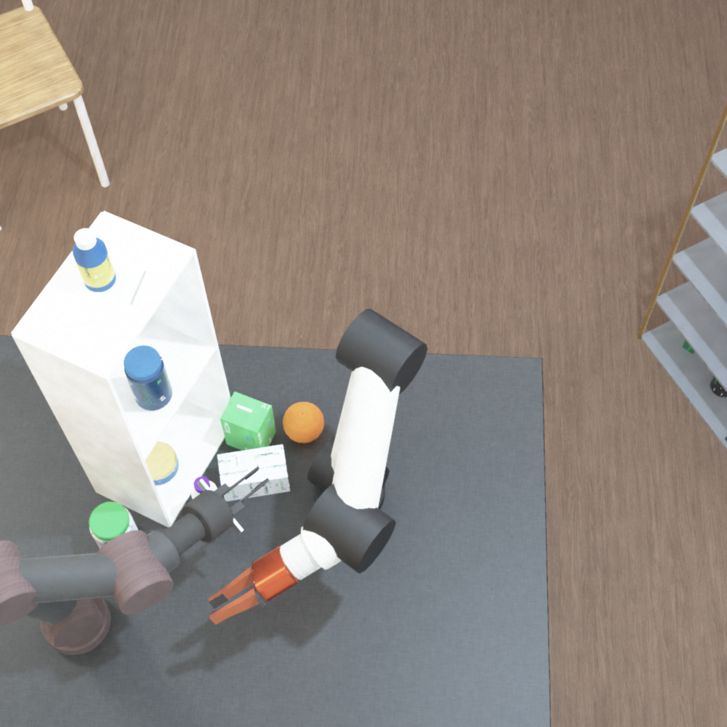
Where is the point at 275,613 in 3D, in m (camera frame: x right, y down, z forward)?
(-0.165, 0.473, 2.213)

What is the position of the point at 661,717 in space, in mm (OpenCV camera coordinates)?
(772, 919, 3038)

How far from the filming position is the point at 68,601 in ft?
6.762

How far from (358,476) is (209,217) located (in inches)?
81.32

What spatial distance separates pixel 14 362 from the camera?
97.83 inches

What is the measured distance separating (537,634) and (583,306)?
5.425 feet

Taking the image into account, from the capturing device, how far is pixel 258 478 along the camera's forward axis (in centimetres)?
227.1

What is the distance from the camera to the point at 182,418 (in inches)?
94.83

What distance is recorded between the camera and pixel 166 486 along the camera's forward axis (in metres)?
2.335

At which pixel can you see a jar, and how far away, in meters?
(147, 377), 1.973 meters

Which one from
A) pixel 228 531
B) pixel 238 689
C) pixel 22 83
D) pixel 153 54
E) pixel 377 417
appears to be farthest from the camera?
pixel 153 54

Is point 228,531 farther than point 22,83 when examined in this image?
No

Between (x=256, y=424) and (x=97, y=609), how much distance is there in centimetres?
45.3

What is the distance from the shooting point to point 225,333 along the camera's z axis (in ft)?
11.867

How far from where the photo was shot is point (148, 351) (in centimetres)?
198.9

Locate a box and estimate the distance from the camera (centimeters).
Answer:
[246, 462], 228.7 centimeters

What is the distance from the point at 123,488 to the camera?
2.221 m

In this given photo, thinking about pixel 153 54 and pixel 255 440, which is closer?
pixel 255 440

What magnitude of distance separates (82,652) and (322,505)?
0.592 metres
